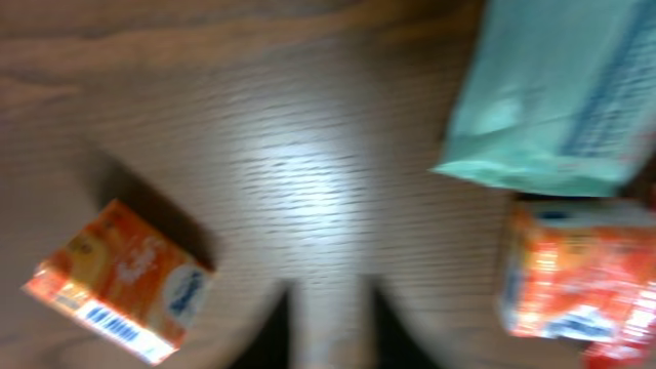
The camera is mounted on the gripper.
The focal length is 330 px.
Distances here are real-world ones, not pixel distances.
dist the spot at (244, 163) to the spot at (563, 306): 6.5 inches
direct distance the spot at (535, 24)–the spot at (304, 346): 9.2 inches
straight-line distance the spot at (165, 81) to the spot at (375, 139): 3.8 inches
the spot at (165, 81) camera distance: 5.8 inches
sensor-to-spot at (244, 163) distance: 6.5 inches
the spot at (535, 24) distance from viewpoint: 4.3 inches
